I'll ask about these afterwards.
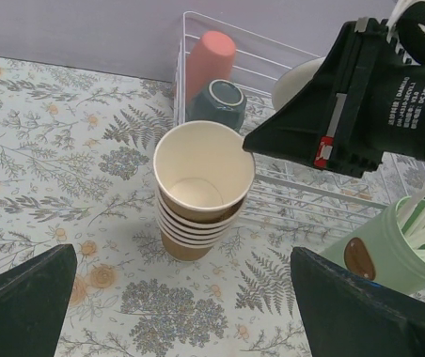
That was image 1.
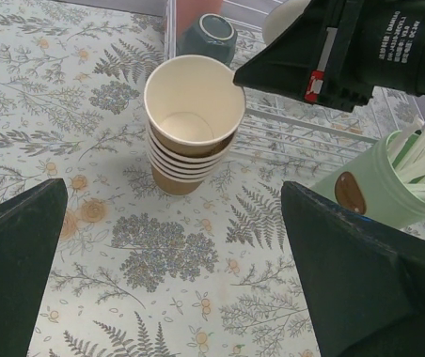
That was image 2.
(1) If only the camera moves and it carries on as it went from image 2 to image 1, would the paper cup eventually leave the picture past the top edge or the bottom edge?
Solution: The bottom edge
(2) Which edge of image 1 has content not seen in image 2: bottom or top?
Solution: Top
